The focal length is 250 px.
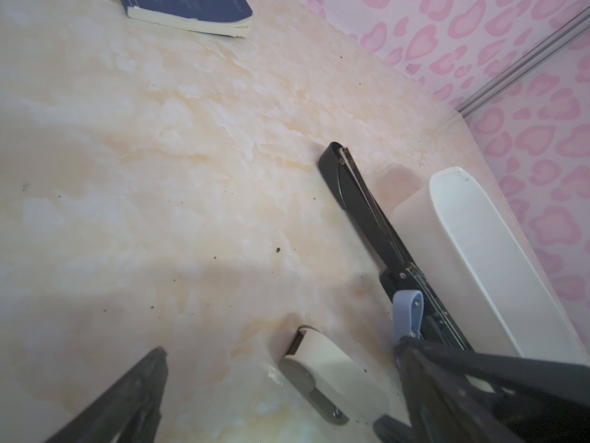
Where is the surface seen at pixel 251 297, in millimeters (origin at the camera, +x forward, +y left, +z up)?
(175, 32, -50)

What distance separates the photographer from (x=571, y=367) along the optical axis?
0.384 ft

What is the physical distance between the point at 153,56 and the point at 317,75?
22.9 centimetres

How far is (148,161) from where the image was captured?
0.171 meters

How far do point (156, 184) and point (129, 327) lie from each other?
8.7cm

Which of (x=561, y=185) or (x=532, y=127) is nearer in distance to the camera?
(x=561, y=185)

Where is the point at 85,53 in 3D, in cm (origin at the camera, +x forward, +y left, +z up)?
(17.5, 15.6, 11.7)

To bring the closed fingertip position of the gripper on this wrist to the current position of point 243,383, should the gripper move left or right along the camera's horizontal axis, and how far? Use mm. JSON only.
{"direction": "left", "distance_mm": 26}

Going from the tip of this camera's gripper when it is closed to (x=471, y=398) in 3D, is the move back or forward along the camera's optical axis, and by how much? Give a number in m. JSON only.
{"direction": "back", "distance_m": 0.023}

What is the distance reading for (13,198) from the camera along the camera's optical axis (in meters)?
0.122

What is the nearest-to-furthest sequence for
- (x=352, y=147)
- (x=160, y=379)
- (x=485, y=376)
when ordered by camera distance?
(x=160, y=379) → (x=485, y=376) → (x=352, y=147)

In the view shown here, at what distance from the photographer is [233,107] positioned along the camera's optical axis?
0.791 ft

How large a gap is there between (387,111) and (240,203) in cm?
37.3

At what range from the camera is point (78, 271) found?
0.412 feet

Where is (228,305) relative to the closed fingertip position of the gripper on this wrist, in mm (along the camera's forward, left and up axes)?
(69, 39, -2)

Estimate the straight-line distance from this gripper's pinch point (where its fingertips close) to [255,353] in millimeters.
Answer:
77

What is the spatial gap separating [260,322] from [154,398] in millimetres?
92

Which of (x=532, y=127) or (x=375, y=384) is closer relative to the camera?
(x=375, y=384)

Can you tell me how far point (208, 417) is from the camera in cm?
13.4

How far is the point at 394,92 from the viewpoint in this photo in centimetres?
52.0

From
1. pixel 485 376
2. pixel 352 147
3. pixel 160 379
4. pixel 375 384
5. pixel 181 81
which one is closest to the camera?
pixel 160 379

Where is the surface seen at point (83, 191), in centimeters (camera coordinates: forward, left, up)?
(14.1, 12.7, 1.7)

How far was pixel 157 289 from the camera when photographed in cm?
14.3

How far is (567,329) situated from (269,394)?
368 mm

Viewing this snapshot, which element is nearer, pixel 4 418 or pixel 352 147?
pixel 4 418

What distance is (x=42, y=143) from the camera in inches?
5.45

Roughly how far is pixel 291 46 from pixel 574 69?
0.723 m
